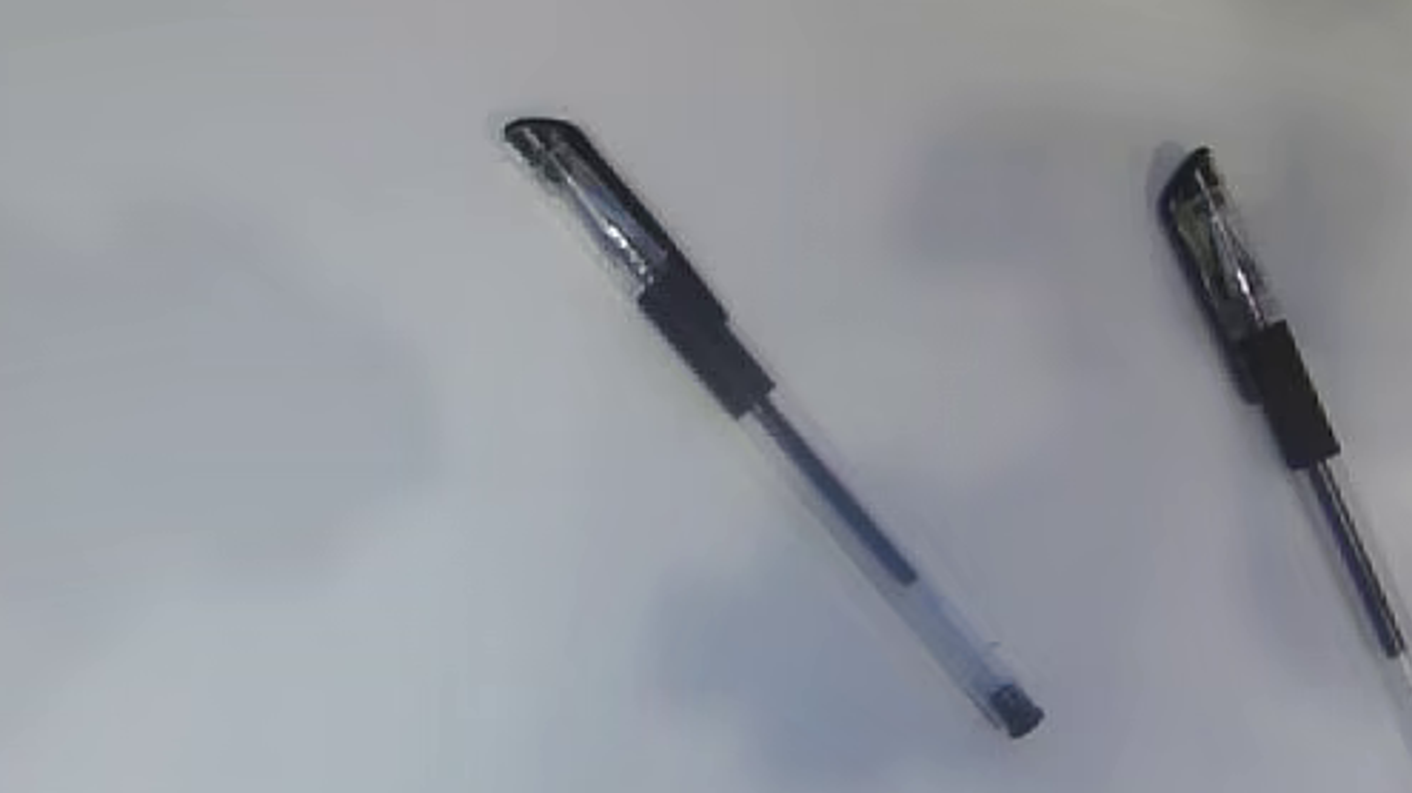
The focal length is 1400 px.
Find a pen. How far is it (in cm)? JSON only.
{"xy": [571, 169], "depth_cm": 26.1}
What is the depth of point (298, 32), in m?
0.257
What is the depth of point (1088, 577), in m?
0.283
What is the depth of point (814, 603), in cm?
27.1
